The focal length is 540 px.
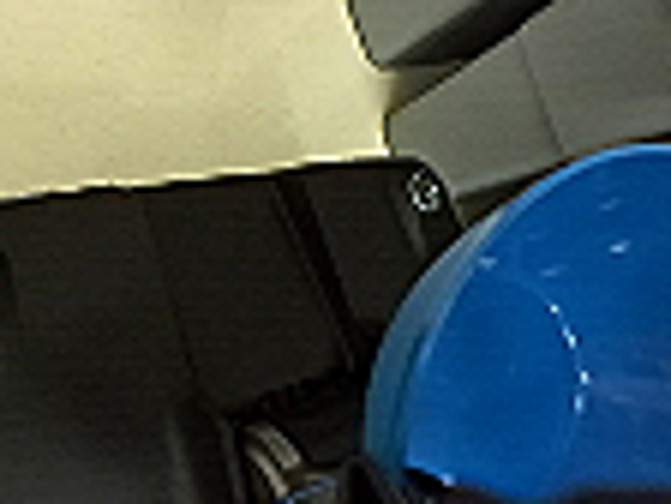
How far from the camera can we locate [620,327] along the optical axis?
0.202 metres

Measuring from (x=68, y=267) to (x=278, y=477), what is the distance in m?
0.245

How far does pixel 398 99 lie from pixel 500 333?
3.237ft

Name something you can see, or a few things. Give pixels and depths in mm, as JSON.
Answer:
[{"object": "blue bowl", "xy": [602, 339], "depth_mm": 204}]

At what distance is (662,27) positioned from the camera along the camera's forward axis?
72.3 centimetres

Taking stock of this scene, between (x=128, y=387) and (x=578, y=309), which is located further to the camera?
(x=128, y=387)

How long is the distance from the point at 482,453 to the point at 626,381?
0.059 m

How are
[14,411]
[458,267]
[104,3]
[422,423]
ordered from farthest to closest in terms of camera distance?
[104,3], [14,411], [422,423], [458,267]

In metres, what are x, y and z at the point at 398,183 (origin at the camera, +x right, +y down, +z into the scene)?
(0.078, -0.088, 0.696)

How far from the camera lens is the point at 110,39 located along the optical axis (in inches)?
32.21

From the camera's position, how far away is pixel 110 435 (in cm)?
42.2

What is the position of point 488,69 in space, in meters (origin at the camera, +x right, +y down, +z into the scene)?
(0.241, -0.292, 0.886)

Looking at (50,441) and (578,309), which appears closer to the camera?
(578,309)

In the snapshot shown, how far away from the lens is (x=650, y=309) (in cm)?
19.7

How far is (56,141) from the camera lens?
0.748 m

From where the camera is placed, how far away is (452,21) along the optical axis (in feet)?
3.130

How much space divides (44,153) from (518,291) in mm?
736

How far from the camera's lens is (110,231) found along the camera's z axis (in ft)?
1.551
